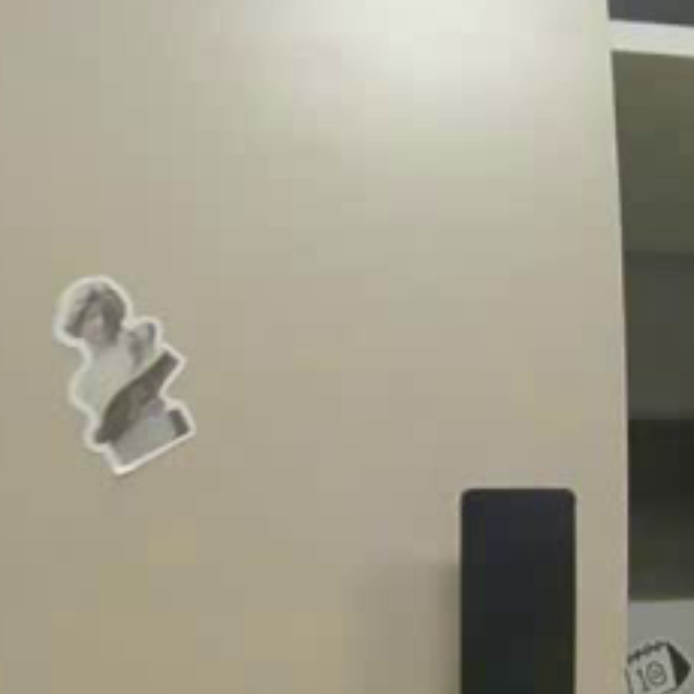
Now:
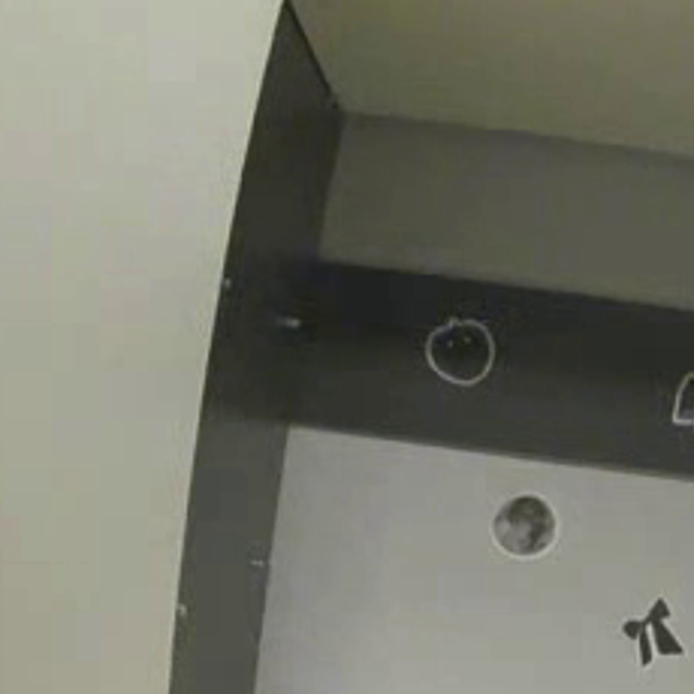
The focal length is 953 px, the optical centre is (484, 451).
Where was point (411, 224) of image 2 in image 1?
hidden
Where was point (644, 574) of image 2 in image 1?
out of view
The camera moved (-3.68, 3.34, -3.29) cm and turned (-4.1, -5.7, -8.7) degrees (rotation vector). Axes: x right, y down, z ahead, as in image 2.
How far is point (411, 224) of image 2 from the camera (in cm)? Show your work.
Match in image 1: hidden, so can't triangulate
Estimated depth ≈ 49.3 cm
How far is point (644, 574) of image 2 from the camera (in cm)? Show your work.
Match in image 1: out of view, so can't triangulate
Estimated depth ≈ 49.5 cm
